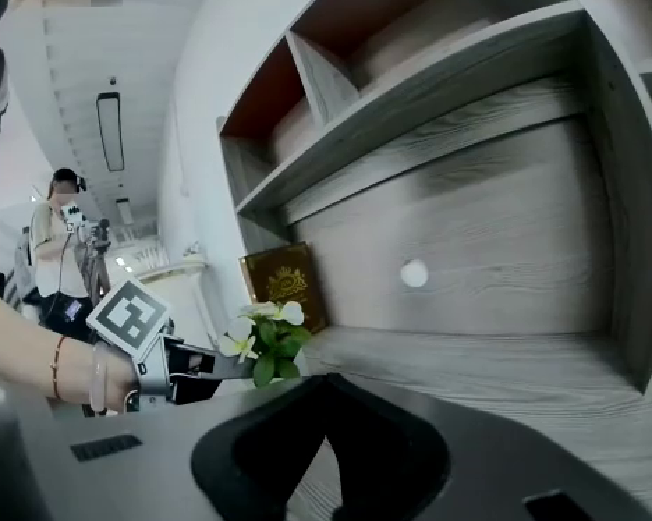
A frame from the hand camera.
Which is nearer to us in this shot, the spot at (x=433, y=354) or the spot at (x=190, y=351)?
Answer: the spot at (x=190, y=351)
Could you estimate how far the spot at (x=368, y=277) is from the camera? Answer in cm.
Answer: 41 centimeters
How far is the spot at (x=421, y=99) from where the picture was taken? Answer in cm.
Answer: 20 centimeters
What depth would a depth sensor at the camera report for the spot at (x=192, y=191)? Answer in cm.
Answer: 117 centimeters
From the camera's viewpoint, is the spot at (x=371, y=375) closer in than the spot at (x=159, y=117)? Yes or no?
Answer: yes
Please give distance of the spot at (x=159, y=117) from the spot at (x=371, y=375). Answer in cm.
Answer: 292 centimeters
